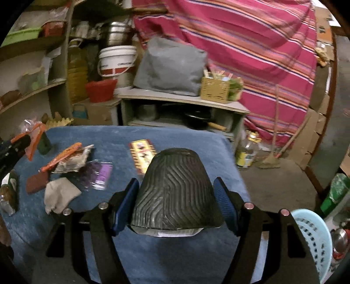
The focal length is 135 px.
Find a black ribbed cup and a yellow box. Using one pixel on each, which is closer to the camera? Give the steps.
Black ribbed cup: pixel (175, 192), depth ≈ 9.2 cm
Yellow box: pixel (140, 152), depth ≈ 31.1 cm
Comparison: 9.2 < 31.1
Answer: black ribbed cup
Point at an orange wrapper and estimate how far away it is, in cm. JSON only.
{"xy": [63, 156], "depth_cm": 25.6}
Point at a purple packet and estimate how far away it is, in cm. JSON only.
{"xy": [100, 174], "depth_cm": 25.8}
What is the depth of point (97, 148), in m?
0.335
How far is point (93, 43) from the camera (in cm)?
70.6
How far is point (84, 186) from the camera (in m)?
0.227
